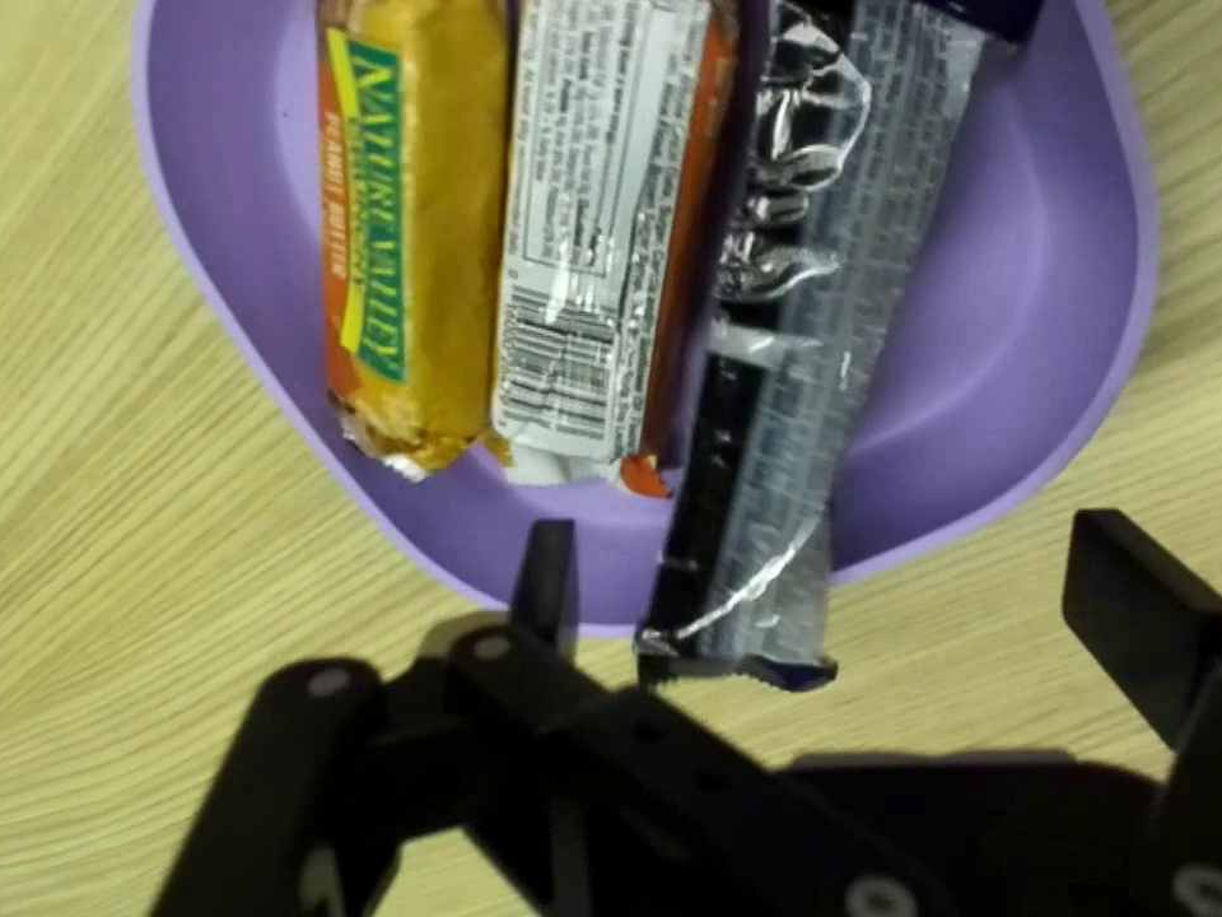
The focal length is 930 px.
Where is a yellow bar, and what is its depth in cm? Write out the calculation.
Location: (424, 229)
Endpoints: (322, 240), (502, 240)
Span in the image = 502 - 322 = 180 px
Real span ≈ 3.7 cm
Depth = focal length · real span / span in the image = 930 · 3.7 / 180 = 19.1 cm
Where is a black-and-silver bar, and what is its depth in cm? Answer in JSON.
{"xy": [800, 369], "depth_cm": 18.2}
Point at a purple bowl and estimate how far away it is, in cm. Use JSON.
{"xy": [997, 319], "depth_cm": 20.2}
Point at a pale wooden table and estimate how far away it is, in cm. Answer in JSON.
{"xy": [17, 382], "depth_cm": 28.4}
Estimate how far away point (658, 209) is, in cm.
18.4
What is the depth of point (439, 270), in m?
0.194
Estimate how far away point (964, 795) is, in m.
0.093
